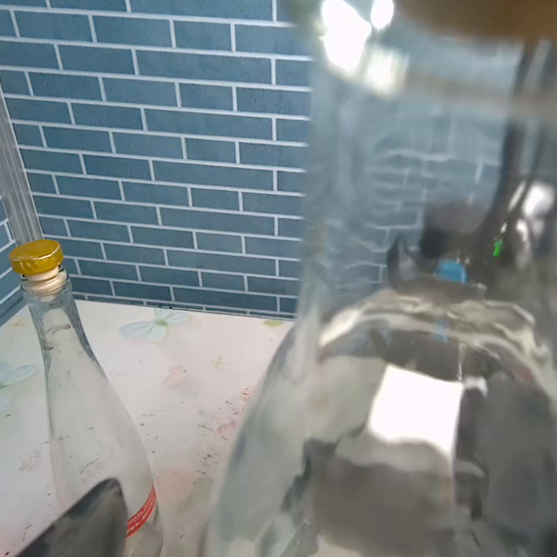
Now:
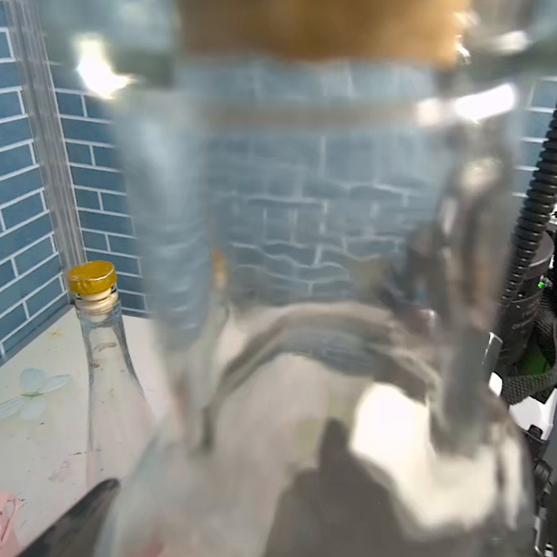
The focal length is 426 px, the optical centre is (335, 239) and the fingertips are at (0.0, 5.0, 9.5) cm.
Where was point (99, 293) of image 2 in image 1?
[45, 272]
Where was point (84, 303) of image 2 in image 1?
[30, 284]
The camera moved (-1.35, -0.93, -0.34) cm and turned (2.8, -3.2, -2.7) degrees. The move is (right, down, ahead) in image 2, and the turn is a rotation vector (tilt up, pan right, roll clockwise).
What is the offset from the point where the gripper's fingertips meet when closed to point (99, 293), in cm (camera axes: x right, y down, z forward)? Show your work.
Match in image 1: (45, 272)
Lens distortion: small
With the camera's turn undone = (45, 272) rotated by (-2.8, 3.2, 2.7) degrees = (76, 279)
Parallax in x = 76 - 99 = -23 px
Pixels from centre = 76 - 335 = -259 px
Depth = (focal length * move right - pixels from centre * move ahead) / parallax = (426 * (-1.35) - (-259) * (-0.34)) / (-23) = (-575.1 - 88.06) / (-23) = -663.16 / (-23) = 28.8 cm
Right of the camera ~ -15.9 cm
Down from the camera ~ 3.4 cm
Offset = (right, down, depth) - fingertips = (-15.9, 3.4, 28.8) - (0.0, 5.0, 9.5) = (-15.9, -1.6, 19.3) cm
Is that point where the fingertips would close? no
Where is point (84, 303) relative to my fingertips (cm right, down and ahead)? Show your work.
Match in image 1: (30, 284)
Lens distortion: small
With the camera's turn undone = (30, 284) rotated by (-2.8, 3.2, 2.7) degrees = (61, 290)
Parallax in x = 61 - 84 = -23 px
Pixels from centre = 61 - 335 = -274 px
Depth = (focal length * move right - pixels from centre * move ahead) / parallax = (426 * (-1.35) - (-274) * (-0.34)) / (-23) = (-575.1 - 93.16) / (-23) = -668.26 / (-23) = 29.1 cm
Right of the camera ~ -17.2 cm
Down from the camera ~ 4.0 cm
Offset = (right, down, depth) - fingertips = (-17.2, 4.0, 29.1) - (0.0, 5.0, 9.5) = (-17.2, -1.0, 19.6) cm
Is that point where the fingertips would close? no
